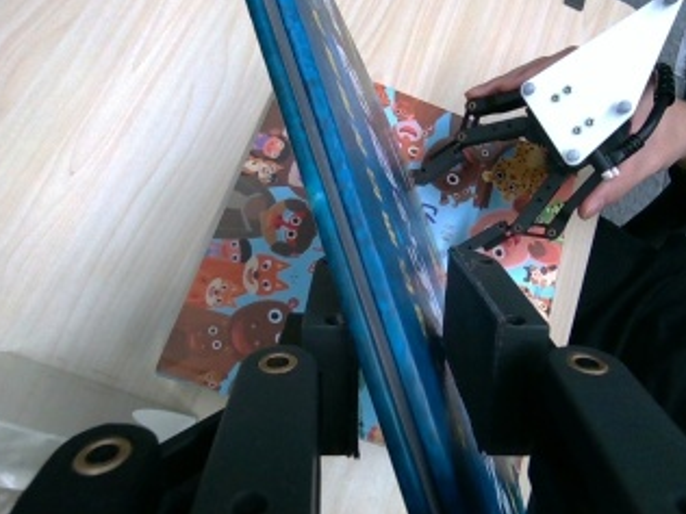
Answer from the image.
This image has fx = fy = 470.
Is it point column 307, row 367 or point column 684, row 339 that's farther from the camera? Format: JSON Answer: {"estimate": "point column 684, row 339"}
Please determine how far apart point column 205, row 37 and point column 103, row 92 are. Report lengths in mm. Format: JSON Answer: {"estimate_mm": 95}
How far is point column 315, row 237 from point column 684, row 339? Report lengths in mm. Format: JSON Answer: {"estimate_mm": 349}
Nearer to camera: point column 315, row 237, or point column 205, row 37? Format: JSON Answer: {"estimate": "point column 315, row 237"}
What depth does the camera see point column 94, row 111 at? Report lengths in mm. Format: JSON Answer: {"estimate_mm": 377}
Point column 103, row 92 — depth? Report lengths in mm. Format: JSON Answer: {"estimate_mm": 381}
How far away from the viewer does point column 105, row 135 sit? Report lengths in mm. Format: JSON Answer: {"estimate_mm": 374}
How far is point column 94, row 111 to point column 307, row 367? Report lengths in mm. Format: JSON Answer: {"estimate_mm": 383}
